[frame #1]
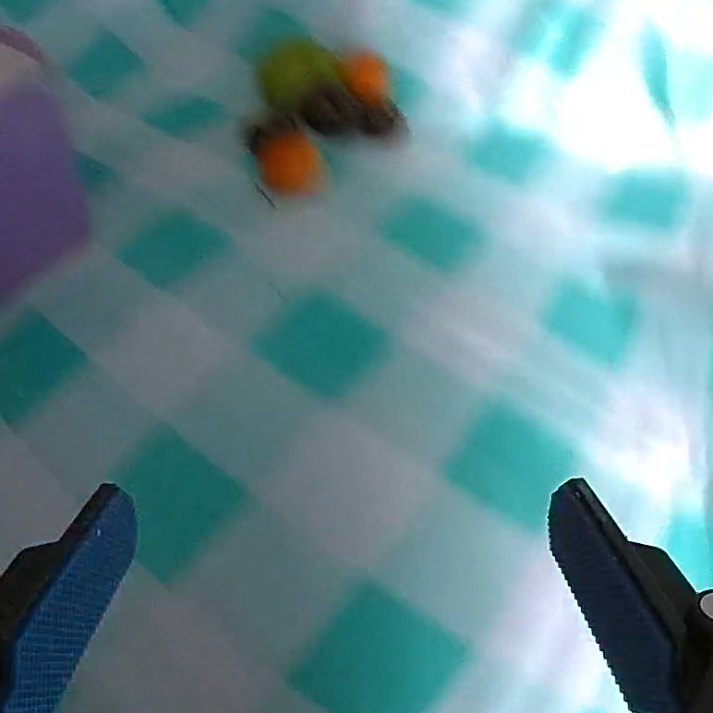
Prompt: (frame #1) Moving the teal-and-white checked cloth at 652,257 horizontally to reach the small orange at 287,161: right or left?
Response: Left

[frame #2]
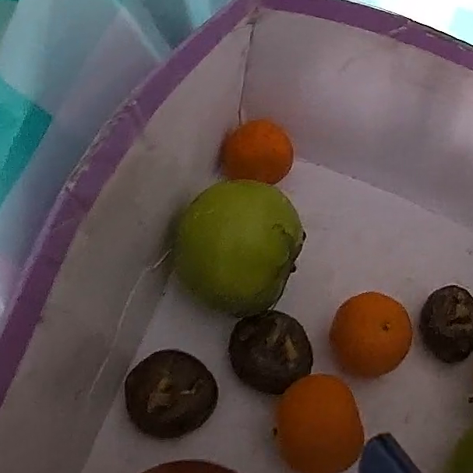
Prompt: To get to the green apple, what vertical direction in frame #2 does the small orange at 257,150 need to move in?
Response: Down

